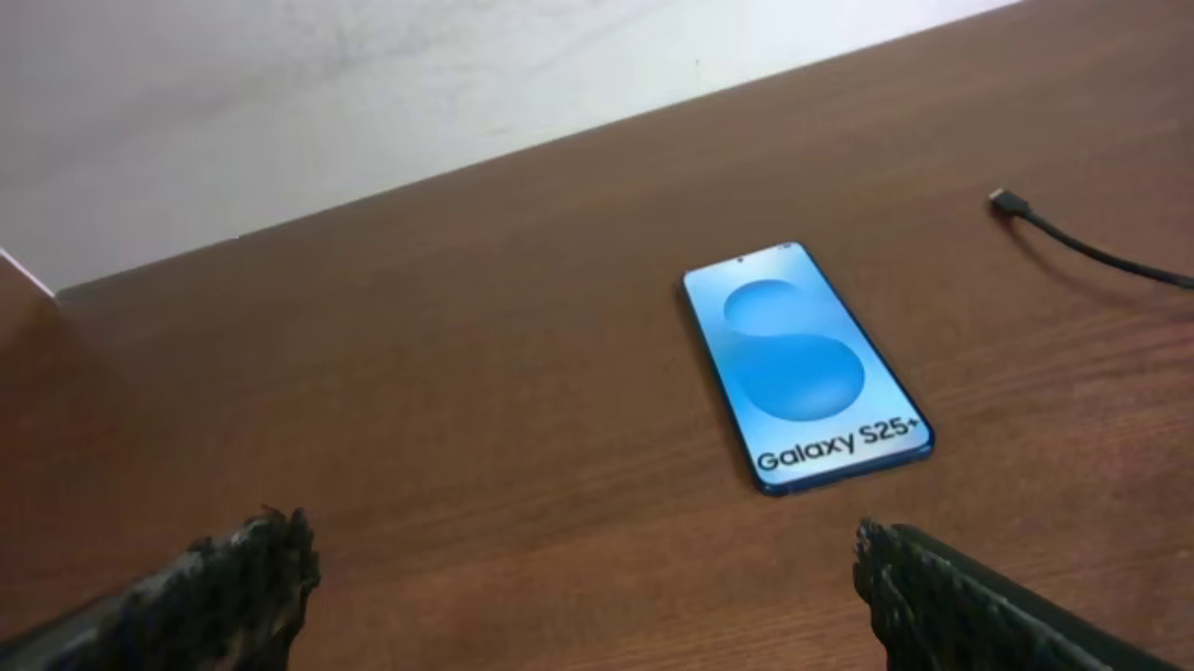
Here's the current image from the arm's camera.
[request] What's the distance from my viewpoint to the phone?
[reply] 265 millimeters
[request] Width of the phone please.
[reply] 74 millimeters
